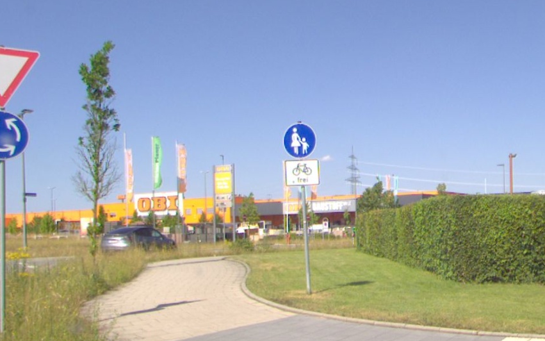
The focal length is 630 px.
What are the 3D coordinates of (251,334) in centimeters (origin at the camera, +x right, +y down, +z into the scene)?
(-26, 200, 799)

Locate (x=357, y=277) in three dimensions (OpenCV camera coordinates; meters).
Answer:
(1.93, 2.35, 14.14)

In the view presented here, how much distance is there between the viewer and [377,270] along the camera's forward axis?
15262mm

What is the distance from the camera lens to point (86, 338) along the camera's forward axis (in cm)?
741

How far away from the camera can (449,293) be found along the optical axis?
1060 centimetres

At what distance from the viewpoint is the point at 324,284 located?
41.4ft

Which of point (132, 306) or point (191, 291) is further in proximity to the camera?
point (191, 291)

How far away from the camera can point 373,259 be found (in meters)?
20.2

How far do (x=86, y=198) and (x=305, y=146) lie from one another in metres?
11.0

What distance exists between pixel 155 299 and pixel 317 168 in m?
3.80

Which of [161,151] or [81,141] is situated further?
[161,151]

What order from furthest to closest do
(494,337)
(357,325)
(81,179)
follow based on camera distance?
(81,179), (357,325), (494,337)

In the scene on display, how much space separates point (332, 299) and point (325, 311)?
3.84 feet

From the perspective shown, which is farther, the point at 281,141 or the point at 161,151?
the point at 161,151

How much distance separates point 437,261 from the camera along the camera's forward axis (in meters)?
13.2

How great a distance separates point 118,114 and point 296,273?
7.68m

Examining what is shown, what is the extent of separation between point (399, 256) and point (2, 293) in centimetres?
1111

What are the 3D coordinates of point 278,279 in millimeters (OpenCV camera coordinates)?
(140, 2255, 13571)

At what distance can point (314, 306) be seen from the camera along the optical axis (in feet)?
31.1

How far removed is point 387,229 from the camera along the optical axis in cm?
1967

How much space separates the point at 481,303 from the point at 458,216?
322cm

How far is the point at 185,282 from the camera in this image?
1482cm

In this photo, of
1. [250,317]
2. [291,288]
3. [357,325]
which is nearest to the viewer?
[357,325]
